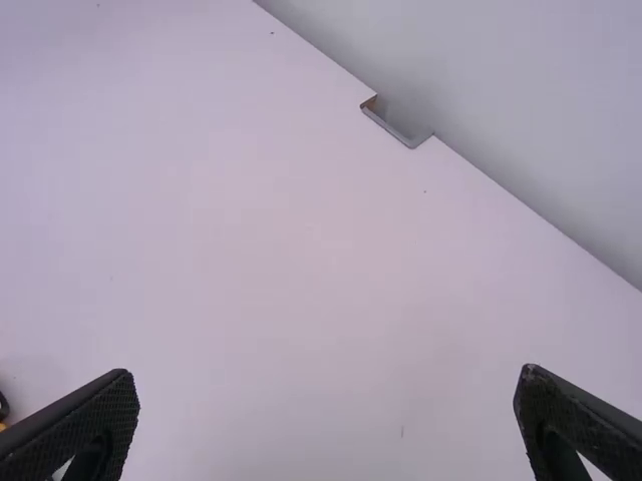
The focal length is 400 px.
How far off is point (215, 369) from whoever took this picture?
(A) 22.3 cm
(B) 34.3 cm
A
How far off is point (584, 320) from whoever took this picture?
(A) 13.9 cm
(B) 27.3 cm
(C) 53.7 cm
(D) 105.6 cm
B
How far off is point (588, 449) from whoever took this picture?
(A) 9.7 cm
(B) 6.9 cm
B
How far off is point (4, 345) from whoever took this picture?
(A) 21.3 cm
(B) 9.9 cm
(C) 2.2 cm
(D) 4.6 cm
A
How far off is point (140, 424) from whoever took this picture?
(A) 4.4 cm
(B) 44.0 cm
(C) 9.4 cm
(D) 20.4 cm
D
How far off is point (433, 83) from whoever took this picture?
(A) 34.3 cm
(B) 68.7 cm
A
